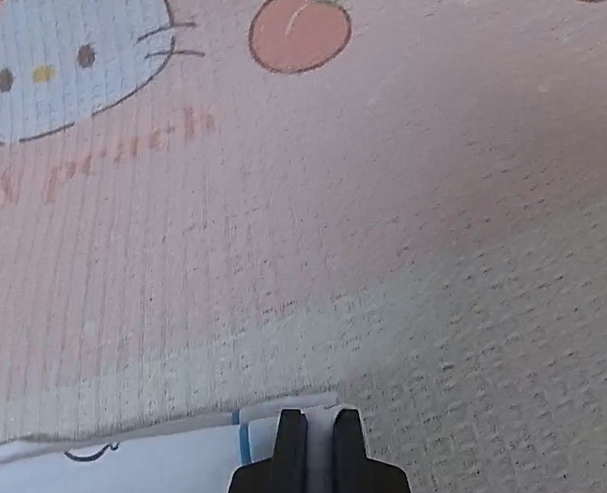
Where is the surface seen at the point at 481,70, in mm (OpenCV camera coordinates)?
(111, -113, 278)

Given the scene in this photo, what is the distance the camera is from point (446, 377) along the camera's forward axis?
0.17 metres

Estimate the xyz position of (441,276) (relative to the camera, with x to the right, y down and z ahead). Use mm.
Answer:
(59, 12, 200)

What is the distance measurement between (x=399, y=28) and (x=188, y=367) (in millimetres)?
249

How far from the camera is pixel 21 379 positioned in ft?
0.65

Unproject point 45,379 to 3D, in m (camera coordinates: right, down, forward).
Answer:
(-0.121, 0.059, 0.197)

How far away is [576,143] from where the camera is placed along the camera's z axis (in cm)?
24.0

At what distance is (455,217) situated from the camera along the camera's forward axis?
218 mm

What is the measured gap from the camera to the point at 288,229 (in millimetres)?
229

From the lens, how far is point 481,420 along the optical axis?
0.527 ft

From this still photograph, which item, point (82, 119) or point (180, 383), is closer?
point (180, 383)

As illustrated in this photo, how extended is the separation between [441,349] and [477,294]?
0.03 m

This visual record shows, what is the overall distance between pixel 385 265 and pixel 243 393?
0.266ft

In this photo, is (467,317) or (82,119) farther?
(82,119)

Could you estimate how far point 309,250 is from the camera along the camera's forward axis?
21.9 centimetres

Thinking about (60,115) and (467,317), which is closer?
(467,317)

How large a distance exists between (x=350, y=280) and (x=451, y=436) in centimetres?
7.8

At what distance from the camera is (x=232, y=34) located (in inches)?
11.81

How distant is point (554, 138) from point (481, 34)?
9.6 centimetres

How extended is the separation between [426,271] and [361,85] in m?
0.14

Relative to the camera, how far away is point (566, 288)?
0.19 metres
